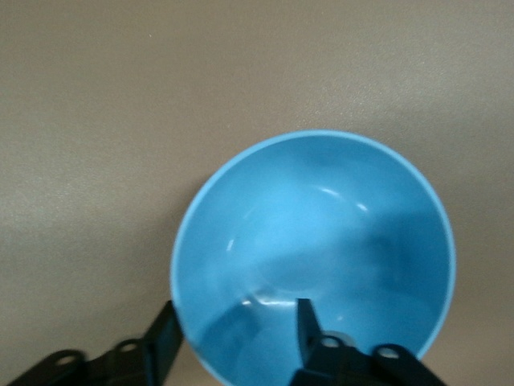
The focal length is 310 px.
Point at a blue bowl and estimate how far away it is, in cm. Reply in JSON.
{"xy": [322, 216], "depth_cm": 18.5}
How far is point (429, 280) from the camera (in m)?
0.157
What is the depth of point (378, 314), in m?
0.174
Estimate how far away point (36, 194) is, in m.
0.183
